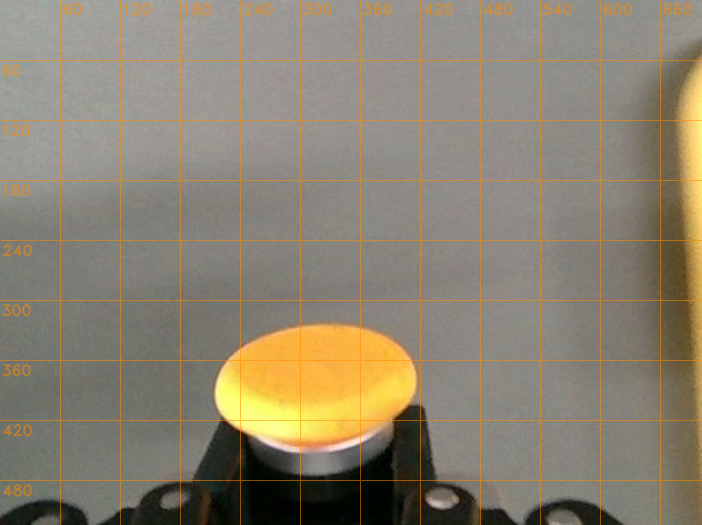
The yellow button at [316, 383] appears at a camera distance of 5.5 inches.
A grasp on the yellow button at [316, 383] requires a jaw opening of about 1.6 inches.
